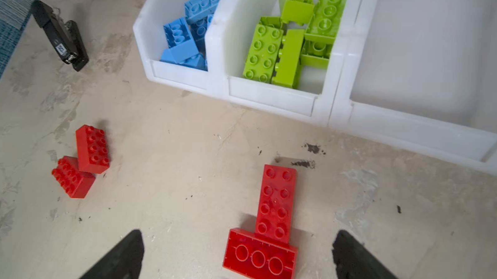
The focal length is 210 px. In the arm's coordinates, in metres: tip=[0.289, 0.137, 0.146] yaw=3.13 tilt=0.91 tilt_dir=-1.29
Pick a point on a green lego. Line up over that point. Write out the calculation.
Green lego: pixel (324, 23)
Going straight down, the gripper lands at: (279, 232)
Offset right in the image ≈ 0.066 m
Offset up in the image ≈ 0.187 m
Image right, in the arm's axes = (cos(yaw), sin(yaw)) = (cos(3.13), sin(3.13)) = (-1.000, 0.012)
Image up, in the arm's axes = (-sin(yaw), cos(yaw)) = (-0.012, -1.000)
Move = offset right * image right + offset up * image up = 0.066 * (-1.000, 0.012) + 0.187 * (-0.012, -1.000) = (-0.068, -0.186) m
Target = tip + move = (0.289, 0.137) + (-0.068, -0.186) = (0.221, -0.049) m
Length of the move = sqrt((-0.068)^2 + (-0.186)^2) = 0.198 m
Lined up before moving (within 0.02 m)? 0.198 >= 0.02, so no
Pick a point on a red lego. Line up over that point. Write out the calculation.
Red lego: pixel (93, 154)
Going straight down, the gripper lands at: (279, 232)
Offset right in the image ≈ -0.256 m
Offset up in the image ≈ 0.093 m
Image right, in the arm's axes = (cos(yaw), sin(yaw)) = (cos(3.13), sin(3.13)) = (-1.000, 0.012)
Image up, in the arm's axes = (-sin(yaw), cos(yaw)) = (-0.012, -1.000)
Move = offset right * image right + offset up * image up = -0.256 * (-1.000, 0.012) + 0.093 * (-0.012, -1.000) = (0.255, -0.096) m
Target = tip + move = (0.289, 0.137) + (0.255, -0.096) = (0.544, 0.041) m
Length of the move = sqrt(0.255^2 + (-0.096)^2) = 0.272 m
Lined up before moving (within 0.02 m)? 0.272 >= 0.02, so no
